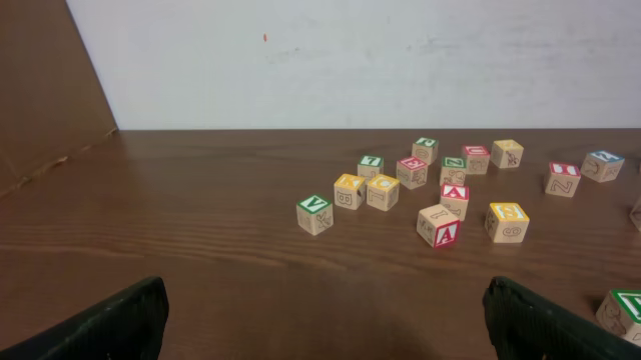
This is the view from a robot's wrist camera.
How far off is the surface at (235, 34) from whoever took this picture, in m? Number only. 0.56
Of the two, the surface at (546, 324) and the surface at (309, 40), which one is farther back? surface at (309, 40)
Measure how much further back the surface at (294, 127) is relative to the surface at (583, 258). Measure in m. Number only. 0.32
